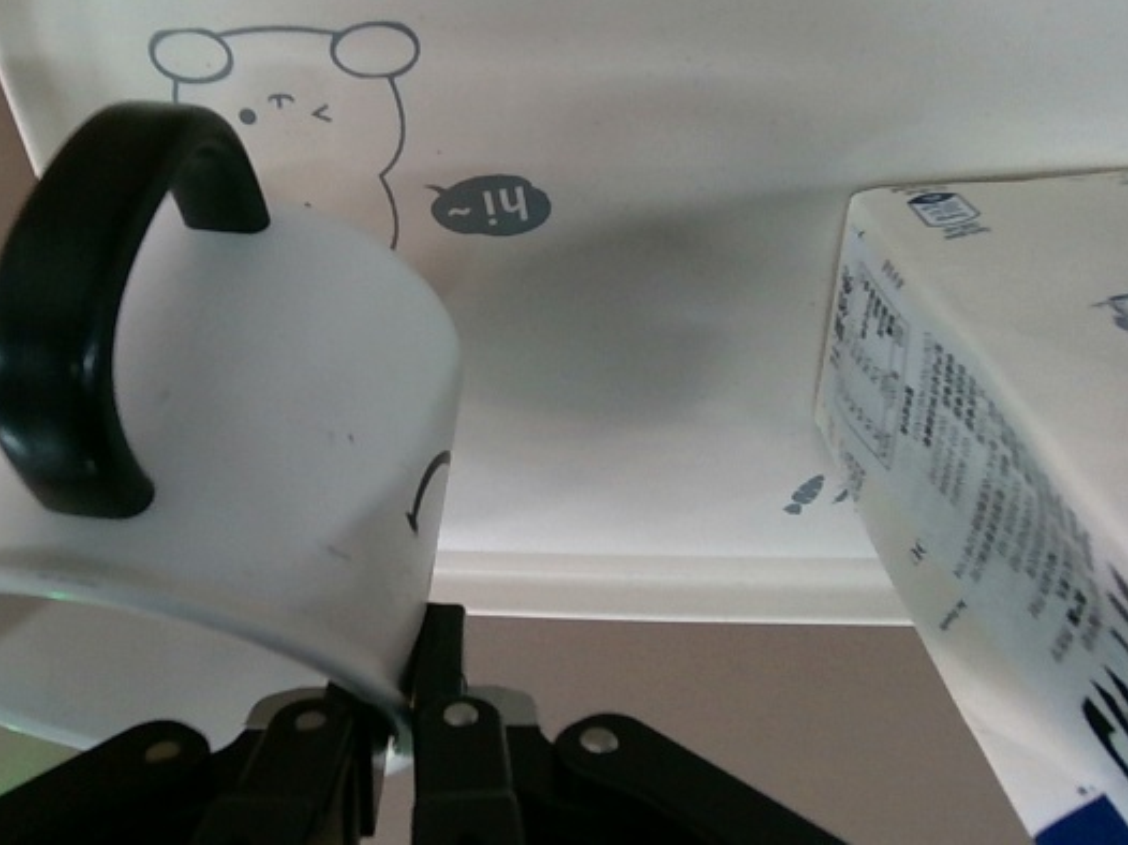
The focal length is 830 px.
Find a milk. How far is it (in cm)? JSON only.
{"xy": [1002, 460], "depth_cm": 13.7}
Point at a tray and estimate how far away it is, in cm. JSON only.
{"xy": [732, 54], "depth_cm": 17.3}
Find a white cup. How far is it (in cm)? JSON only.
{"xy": [271, 460], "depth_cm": 12.1}
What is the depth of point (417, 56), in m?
0.178
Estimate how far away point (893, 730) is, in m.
0.313
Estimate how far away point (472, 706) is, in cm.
11.9
